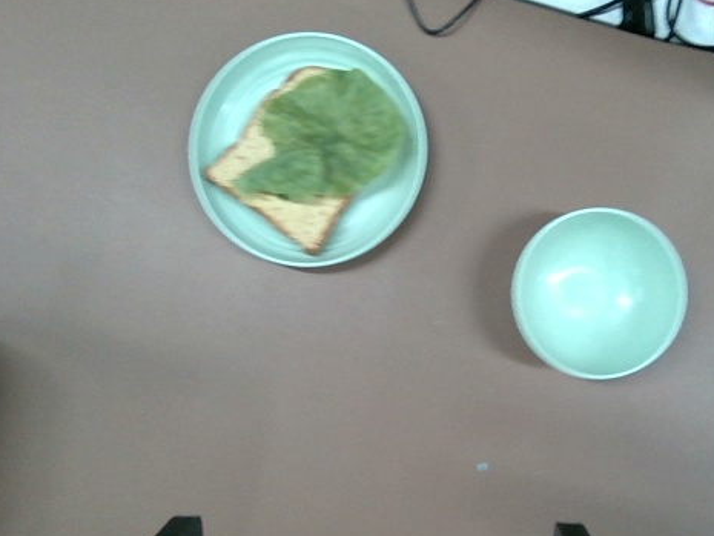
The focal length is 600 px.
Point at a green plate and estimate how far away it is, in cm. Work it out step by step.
Position in the image: (238, 88)
Endpoints: (224, 233), (391, 66)
Apparent size = sqrt((391 - 224)**2 + (233 - 66)**2) = 236 px
Actual size ~ 20.1 cm
Distance from the camera = focal length * actual size / apparent size = 600 * 20.1 / 236 = 51.1 cm
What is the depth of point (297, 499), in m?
0.529
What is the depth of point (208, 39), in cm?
52.8
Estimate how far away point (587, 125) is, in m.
0.524
